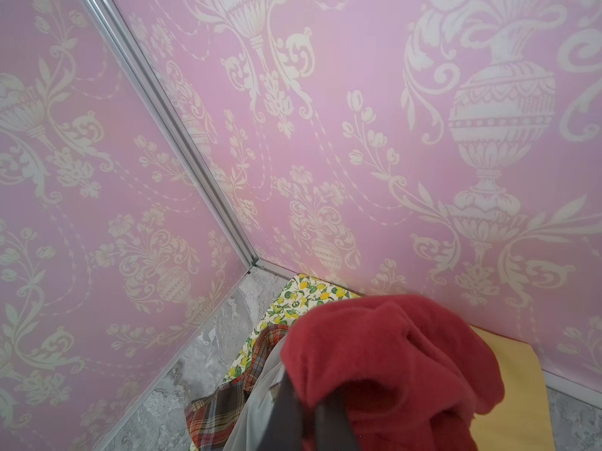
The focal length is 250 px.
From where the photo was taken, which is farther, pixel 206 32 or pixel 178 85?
pixel 178 85

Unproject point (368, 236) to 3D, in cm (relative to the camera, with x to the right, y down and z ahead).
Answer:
(12.1, 1.8, 45.3)

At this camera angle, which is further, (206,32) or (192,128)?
(192,128)

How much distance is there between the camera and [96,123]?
489 mm

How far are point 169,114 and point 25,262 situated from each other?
0.367 meters

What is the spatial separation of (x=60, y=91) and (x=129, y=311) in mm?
431

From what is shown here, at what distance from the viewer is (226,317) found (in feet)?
2.223

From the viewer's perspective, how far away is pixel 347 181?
1.313ft

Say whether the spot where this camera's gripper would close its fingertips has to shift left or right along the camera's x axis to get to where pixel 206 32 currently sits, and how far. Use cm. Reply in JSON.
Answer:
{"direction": "left", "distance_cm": 14.2}

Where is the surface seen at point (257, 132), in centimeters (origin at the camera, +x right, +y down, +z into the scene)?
(-7.8, -15.7, 45.1)

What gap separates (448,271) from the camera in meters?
0.396

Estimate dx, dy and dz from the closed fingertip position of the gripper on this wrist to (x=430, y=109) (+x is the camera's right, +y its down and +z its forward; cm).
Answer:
(13.8, -16.4, 17.1)

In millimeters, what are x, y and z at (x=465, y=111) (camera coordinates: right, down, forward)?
(165, -107, 249)

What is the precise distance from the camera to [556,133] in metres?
0.219

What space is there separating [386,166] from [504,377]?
0.354m

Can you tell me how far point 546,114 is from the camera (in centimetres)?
21.5

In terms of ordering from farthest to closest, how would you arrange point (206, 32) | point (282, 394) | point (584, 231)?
1. point (206, 32)
2. point (584, 231)
3. point (282, 394)

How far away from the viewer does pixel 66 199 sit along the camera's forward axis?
0.476 m

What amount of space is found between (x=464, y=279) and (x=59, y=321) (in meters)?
0.732

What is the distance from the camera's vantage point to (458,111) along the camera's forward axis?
252 millimetres

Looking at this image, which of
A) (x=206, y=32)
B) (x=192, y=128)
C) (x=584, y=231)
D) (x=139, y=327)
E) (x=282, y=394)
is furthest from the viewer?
(x=139, y=327)

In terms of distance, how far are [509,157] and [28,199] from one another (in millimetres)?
702

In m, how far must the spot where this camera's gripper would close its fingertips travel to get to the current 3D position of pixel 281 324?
0.526

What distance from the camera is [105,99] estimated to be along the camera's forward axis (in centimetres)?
49.3

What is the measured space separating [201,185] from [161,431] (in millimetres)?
506

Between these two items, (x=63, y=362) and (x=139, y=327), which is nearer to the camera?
(x=63, y=362)

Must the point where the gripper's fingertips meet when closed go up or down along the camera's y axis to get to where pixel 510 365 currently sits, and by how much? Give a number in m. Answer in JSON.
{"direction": "down", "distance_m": 0.153}
